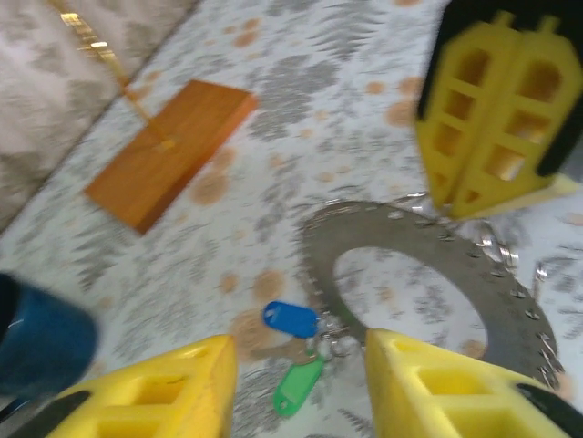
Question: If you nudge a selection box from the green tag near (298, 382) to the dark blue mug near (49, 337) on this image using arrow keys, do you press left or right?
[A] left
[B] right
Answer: [A]

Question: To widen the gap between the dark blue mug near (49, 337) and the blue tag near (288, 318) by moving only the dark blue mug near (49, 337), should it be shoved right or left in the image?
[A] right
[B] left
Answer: [B]

